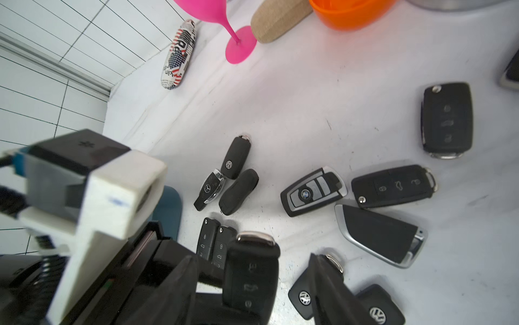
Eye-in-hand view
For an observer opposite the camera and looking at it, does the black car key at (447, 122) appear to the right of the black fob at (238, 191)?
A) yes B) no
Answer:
B
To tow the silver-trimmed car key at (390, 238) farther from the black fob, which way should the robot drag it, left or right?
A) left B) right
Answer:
B
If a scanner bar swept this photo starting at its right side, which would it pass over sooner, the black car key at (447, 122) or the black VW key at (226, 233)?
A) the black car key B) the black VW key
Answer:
A
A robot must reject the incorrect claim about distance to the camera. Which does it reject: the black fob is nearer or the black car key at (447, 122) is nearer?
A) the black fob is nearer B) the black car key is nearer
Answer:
A
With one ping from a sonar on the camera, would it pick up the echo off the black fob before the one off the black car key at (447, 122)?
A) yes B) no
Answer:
B
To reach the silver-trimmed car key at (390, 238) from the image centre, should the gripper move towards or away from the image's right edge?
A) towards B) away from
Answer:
A
